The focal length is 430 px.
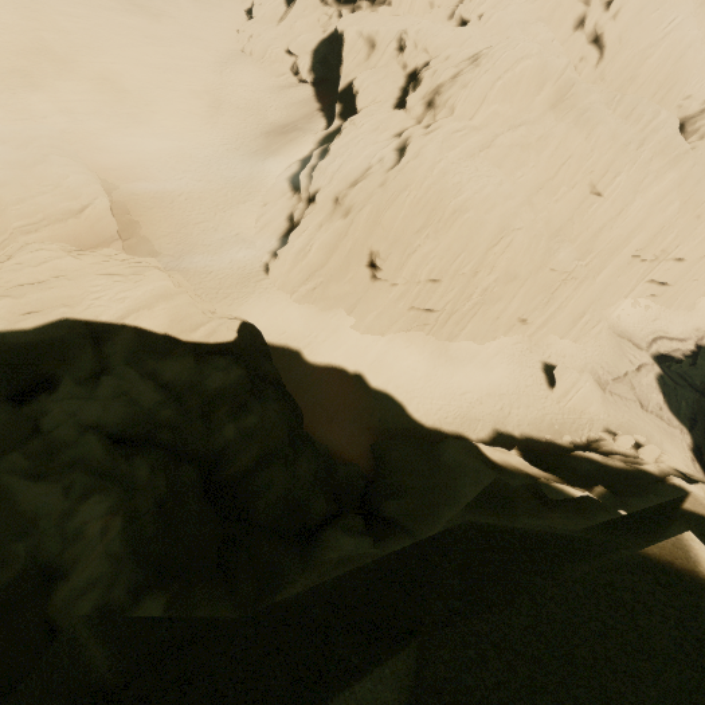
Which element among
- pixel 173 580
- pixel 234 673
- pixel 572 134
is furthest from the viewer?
pixel 572 134

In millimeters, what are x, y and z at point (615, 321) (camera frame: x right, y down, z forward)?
(24476, -2914, 40502)

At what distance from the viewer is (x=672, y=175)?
116ft

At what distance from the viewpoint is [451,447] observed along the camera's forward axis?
83.5ft

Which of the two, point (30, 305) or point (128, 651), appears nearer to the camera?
point (128, 651)

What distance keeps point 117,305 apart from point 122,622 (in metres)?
15.6

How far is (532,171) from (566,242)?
667 cm

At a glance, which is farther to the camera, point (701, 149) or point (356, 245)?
point (701, 149)

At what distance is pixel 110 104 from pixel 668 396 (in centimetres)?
5246

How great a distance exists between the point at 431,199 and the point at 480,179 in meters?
3.55

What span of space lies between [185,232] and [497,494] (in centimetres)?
3116

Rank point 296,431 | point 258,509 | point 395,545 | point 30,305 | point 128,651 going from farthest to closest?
point 395,545 > point 296,431 > point 258,509 > point 30,305 > point 128,651

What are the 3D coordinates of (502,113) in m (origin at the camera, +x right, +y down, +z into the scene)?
(10.83, -17.31, 31.14)

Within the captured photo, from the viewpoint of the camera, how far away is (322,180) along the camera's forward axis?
1247 inches

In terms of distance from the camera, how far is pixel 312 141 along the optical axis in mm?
37873

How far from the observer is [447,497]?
2324 centimetres

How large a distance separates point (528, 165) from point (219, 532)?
3160cm

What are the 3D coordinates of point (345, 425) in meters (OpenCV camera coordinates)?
(-0.47, 4.63, 27.60)

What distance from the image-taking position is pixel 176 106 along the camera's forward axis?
126 ft

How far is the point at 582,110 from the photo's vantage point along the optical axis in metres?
33.1

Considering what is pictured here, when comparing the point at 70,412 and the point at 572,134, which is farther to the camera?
the point at 572,134

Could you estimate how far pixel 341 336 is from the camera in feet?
99.8

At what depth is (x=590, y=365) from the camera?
3680cm
